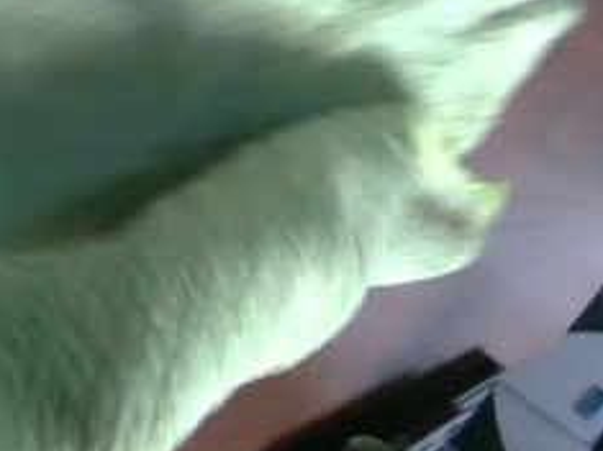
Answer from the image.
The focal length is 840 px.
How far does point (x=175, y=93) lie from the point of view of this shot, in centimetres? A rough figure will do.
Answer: 16
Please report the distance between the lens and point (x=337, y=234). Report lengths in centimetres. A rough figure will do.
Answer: 18
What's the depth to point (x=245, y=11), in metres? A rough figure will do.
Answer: 0.16
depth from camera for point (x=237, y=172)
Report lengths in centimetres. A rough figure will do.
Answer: 17
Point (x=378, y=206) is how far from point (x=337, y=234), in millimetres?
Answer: 20
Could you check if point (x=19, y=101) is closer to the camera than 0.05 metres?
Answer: no
